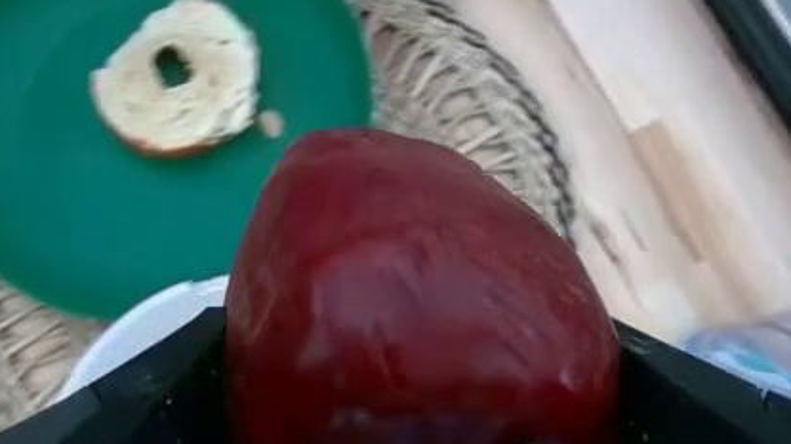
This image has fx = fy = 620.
Q: Compared to 20 centimetres, is the bagel seen at (x=174, y=121) wider?
A: Nope.
Q: What's the distance between the green plate seen at (x=98, y=222) and the small red apple seen at (x=424, y=353) in centimetres?
A: Around 33.1 centimetres, point to point.
Q: Compare the depth of the green plate and the small red apple. Which is farther?
A: It would be the green plate.
